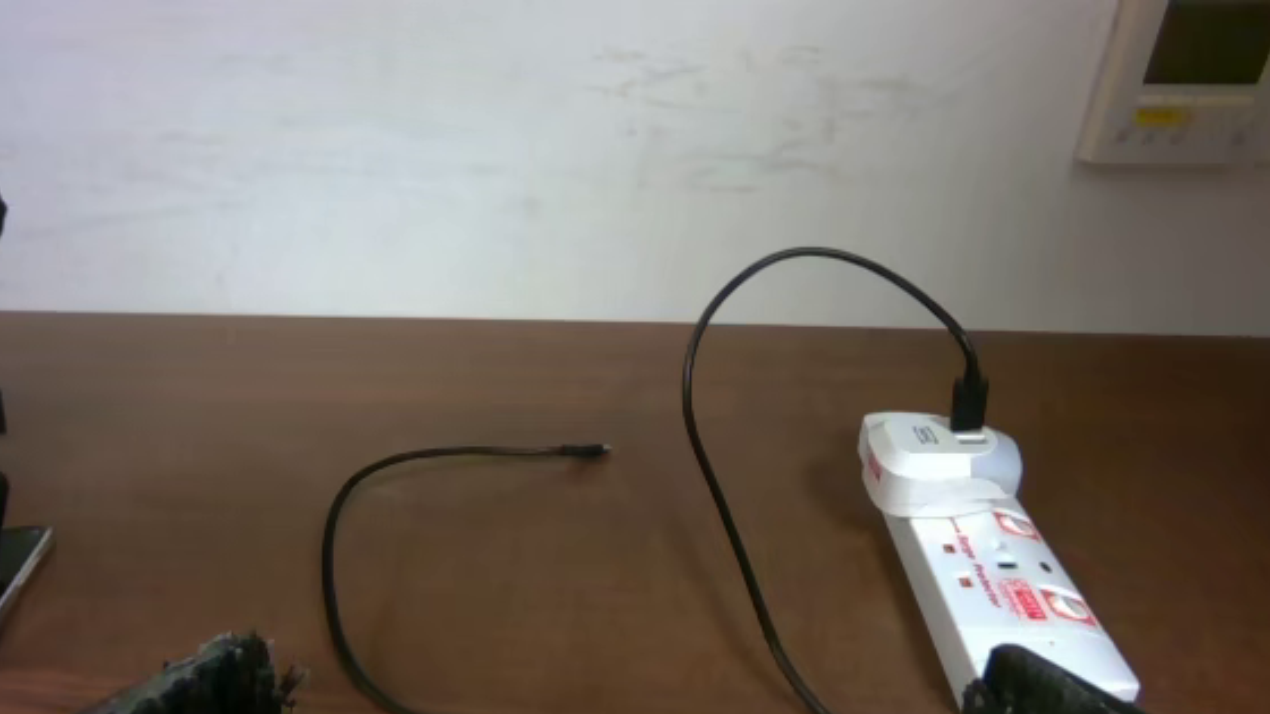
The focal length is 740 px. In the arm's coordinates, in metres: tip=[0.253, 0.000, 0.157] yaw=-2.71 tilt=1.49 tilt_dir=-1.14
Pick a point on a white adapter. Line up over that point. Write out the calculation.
White adapter: at (996, 592)
Spot straight below the gripper: below the picture
Offset right in the picture ~ 0.156 m
Offset up in the picture ~ 0.171 m
Picture right, in the arm's axes = (cos(yaw), sin(yaw)) = (cos(-2.71), sin(-2.71)) = (-0.908, -0.418)
Picture up, in the arm's axes = (-sin(yaw), cos(yaw)) = (0.418, -0.908)
Move = offset right * picture right + offset up * picture up = 0.156 * (-0.908, -0.418) + 0.171 * (0.418, -0.908) = (-0.070, -0.220) m
Goal = tip + move = (0.253, 0.000) + (-0.070, -0.220) = (0.183, -0.220) m
Distance to move = sqrt((-0.070)**2 + (-0.220)**2) = 0.231 m
Lined up before the move (within 0.02 m)? 0.231 >= 0.02, so no
